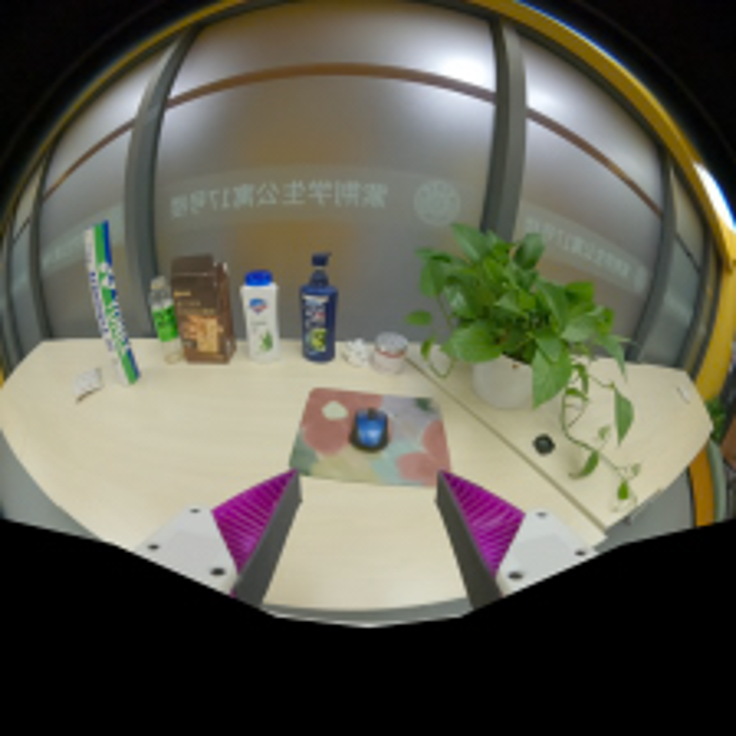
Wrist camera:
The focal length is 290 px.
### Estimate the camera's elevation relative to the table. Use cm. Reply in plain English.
The camera is 37.2 centimeters above the table.

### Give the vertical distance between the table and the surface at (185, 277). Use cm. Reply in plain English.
Measured up from the table, the surface at (185, 277) is at 21.3 centimeters.

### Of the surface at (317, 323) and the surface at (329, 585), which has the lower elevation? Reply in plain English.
Of the surface at (317, 323) and the surface at (329, 585), the surface at (329, 585) is lower.

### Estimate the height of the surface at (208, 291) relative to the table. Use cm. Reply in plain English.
Measured up from the table, the surface at (208, 291) is at 17.9 centimeters.

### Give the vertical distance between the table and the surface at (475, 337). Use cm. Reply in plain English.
Relative to the table, the height of the surface at (475, 337) is 18.3 centimeters.

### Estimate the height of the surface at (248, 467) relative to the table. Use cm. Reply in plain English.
Relative to the table, the height of the surface at (248, 467) is 0.0 centimeters.

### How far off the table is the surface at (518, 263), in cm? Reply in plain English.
Measured up from the table, the surface at (518, 263) is at 29.2 centimeters.

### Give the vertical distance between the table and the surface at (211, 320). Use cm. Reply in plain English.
The surface at (211, 320) is 11.2 centimeters above the table.

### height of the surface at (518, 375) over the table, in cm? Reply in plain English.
Relative to the table, the height of the surface at (518, 375) is 10.4 centimeters.

